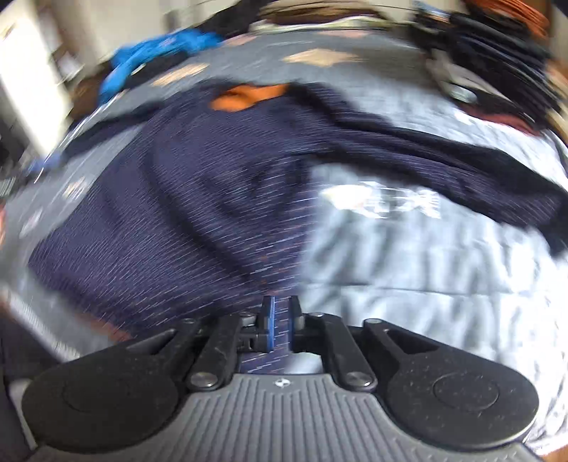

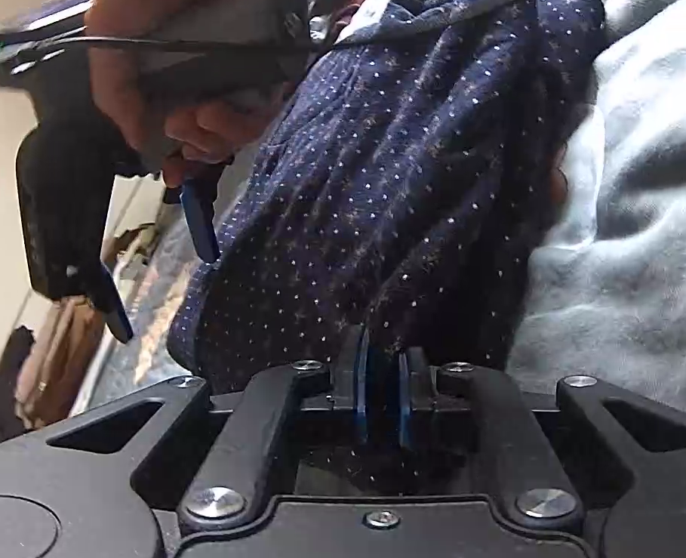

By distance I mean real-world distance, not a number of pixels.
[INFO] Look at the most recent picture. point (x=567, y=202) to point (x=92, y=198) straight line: 7.8 inches
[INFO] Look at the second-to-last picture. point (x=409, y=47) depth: 28.3 inches
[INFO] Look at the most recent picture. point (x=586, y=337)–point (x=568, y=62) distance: 4.2 inches
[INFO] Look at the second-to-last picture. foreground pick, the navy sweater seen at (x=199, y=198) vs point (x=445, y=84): The navy sweater seen at (x=199, y=198)
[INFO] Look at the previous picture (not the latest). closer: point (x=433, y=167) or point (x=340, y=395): Point (x=340, y=395)
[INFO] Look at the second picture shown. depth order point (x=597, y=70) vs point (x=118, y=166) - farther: Point (x=118, y=166)
